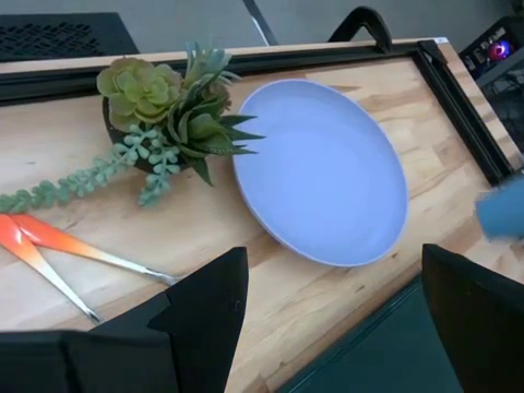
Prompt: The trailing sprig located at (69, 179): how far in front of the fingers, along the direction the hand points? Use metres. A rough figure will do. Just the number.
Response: 0.19

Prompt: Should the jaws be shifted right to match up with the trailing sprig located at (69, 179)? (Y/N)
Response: N.

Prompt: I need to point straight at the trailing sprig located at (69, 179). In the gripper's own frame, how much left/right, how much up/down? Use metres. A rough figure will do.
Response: 0.21 to the left, then 0.03 down

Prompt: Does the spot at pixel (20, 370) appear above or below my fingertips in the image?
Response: Below.

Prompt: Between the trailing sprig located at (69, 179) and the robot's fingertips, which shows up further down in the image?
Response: The robot's fingertips.

